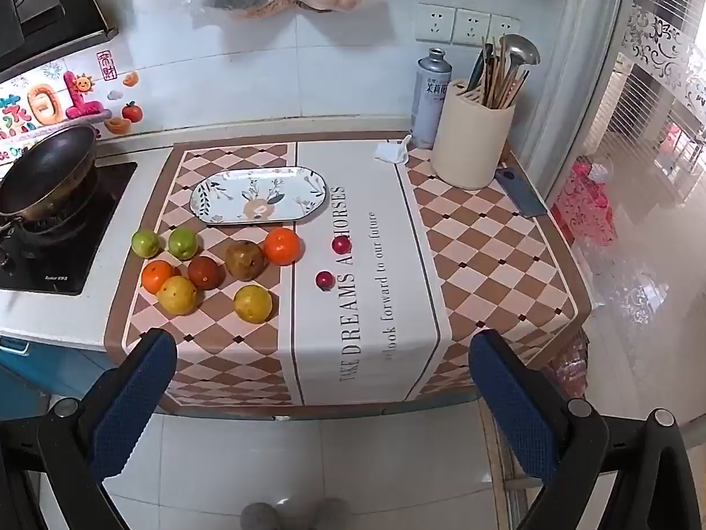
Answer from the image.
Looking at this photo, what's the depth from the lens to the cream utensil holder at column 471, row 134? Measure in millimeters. 633 mm
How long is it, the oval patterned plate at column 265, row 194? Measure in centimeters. 28.0 cm
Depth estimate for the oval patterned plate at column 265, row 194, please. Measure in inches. 28.3 in
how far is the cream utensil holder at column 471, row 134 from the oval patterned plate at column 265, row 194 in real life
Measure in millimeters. 435 mm
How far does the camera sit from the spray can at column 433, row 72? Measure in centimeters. 67.8 cm
